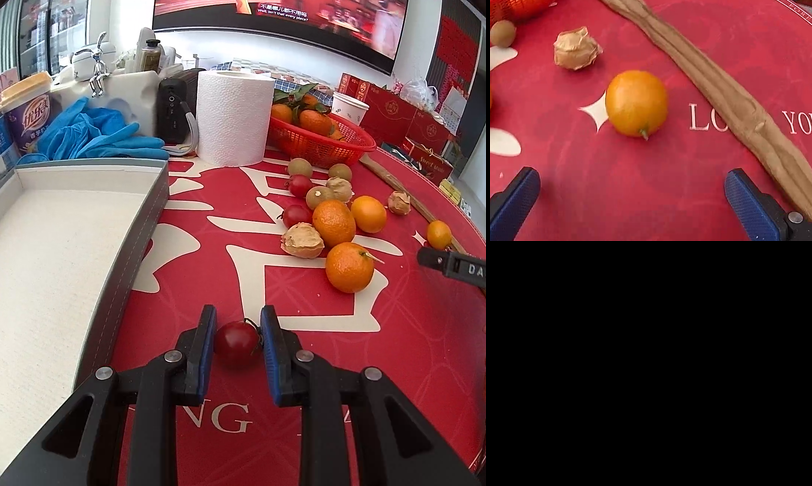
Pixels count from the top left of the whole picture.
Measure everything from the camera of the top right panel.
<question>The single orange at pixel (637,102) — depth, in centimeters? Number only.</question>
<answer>10.7</answer>
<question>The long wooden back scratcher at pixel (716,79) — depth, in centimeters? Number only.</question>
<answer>13.9</answer>
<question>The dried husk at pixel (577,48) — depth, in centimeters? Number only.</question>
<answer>13.8</answer>
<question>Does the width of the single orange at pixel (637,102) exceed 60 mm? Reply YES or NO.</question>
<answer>NO</answer>
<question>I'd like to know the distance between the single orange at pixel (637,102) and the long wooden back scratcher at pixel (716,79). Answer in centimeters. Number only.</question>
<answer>6.4</answer>
